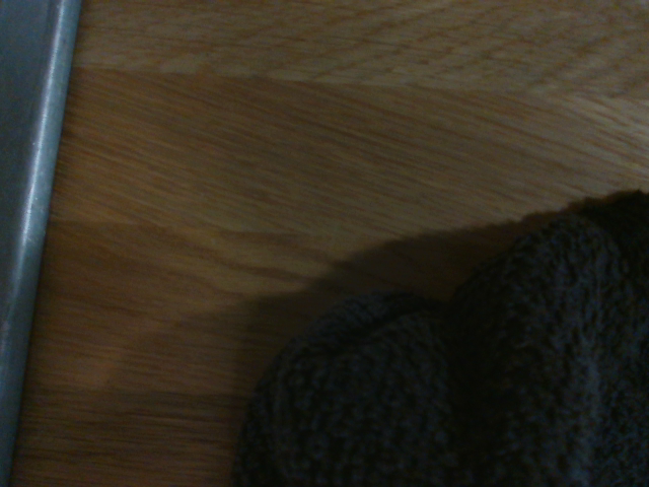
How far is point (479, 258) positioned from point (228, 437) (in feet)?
0.30

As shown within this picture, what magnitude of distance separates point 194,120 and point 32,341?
82 millimetres

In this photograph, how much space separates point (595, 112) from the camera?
19.5cm

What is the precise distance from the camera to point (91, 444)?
18.1cm

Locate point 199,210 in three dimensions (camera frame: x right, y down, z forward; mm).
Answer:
(-39, -8, 189)

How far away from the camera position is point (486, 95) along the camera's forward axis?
195mm

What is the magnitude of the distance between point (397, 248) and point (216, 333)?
0.06 m

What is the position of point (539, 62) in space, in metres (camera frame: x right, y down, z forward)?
(0.068, -0.056, 0.197)

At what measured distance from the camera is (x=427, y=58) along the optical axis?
0.642 ft

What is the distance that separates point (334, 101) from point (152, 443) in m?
0.12

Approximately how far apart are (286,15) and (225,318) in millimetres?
98

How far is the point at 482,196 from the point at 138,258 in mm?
107

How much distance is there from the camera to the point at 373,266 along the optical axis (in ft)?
0.62

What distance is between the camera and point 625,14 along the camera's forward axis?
0.657 feet

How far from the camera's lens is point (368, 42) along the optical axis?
19.6cm

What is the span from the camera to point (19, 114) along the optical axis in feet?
0.60

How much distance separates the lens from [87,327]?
0.605 feet

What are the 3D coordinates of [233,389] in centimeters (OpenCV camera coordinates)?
(-2.7, 4.5, 18.3)
